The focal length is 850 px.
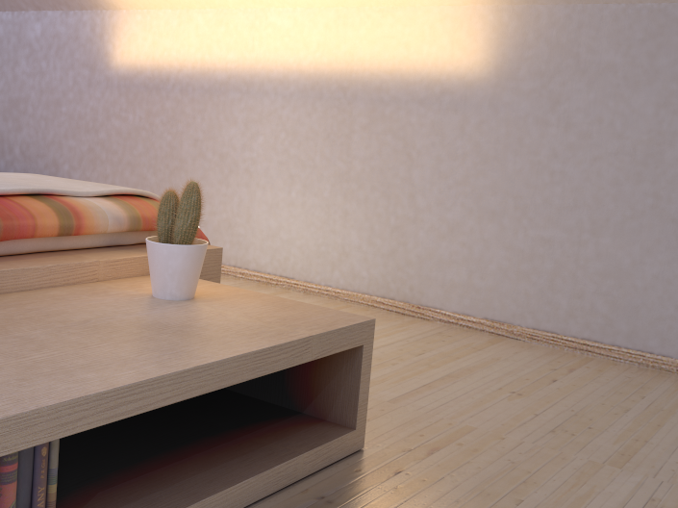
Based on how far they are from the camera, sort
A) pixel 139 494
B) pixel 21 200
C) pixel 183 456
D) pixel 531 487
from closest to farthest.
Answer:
pixel 139 494 < pixel 183 456 < pixel 531 487 < pixel 21 200

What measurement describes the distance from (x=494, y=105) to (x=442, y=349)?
0.95 meters

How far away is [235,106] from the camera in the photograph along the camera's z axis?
391cm

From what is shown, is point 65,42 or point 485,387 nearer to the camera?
point 485,387

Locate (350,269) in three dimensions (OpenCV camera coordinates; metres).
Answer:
(0.05, 0.07, 3.63)

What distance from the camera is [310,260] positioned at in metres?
3.74

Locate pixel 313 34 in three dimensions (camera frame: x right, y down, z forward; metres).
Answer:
(-0.11, -0.95, 3.64)

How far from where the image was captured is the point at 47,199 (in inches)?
84.1

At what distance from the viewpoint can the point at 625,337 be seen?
3024 millimetres

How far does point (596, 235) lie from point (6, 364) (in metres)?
2.23

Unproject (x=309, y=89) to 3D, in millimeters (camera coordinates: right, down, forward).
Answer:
(-130, -713, 3675)

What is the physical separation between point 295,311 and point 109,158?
108 inches

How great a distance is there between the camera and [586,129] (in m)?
3.04

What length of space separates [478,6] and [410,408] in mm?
1671

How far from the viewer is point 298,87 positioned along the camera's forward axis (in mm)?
3705

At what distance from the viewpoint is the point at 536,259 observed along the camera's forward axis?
3.18 meters

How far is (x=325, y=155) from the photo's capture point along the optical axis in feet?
12.0

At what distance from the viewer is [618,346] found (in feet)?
9.97

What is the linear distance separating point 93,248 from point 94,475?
0.80 m

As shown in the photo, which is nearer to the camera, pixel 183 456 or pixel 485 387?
pixel 183 456

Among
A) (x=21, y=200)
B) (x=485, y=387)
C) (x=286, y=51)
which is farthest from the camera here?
(x=286, y=51)

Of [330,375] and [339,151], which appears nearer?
[330,375]

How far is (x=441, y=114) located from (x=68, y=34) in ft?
7.48
